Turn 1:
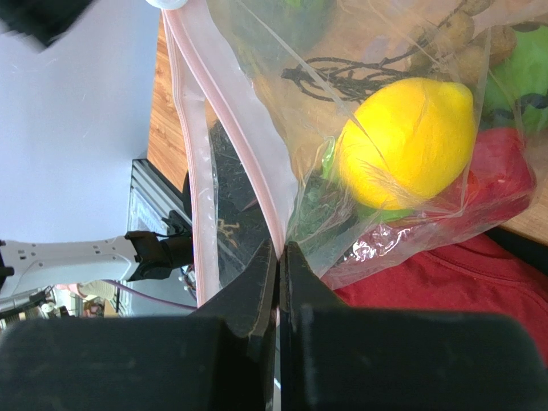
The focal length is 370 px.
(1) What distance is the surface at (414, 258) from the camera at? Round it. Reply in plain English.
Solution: It's about 14 inches away.
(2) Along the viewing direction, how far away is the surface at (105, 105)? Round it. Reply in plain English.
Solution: 32 inches or so.
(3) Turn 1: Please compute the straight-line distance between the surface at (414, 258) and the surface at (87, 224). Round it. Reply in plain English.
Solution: It comes to 34 inches.
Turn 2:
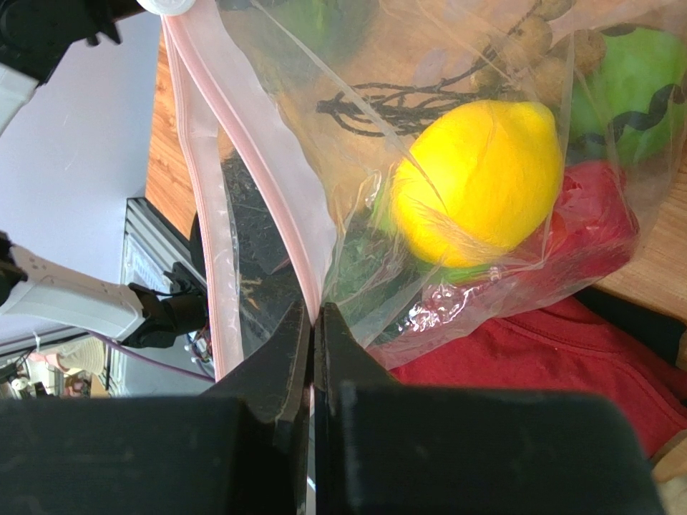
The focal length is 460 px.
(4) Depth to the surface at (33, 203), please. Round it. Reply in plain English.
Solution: That's 30 inches.
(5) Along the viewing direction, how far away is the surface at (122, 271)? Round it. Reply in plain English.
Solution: That's 38 inches.
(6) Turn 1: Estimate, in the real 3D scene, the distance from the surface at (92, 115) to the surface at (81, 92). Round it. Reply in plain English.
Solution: I get 2 inches.
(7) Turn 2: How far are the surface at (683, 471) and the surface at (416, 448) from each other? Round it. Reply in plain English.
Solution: 15 inches or so.
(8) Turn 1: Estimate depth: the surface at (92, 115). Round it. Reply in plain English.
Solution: Roughly 31 inches.
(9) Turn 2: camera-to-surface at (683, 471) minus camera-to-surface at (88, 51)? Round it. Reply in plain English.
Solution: -15 inches.
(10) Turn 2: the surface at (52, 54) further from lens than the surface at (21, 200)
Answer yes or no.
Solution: No.
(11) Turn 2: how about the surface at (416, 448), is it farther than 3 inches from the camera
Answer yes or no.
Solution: No.
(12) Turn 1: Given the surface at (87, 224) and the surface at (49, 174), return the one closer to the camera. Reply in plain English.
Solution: The surface at (49, 174) is closer to the camera.
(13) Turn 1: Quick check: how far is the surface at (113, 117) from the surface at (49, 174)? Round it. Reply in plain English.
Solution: That's roughly 7 inches.
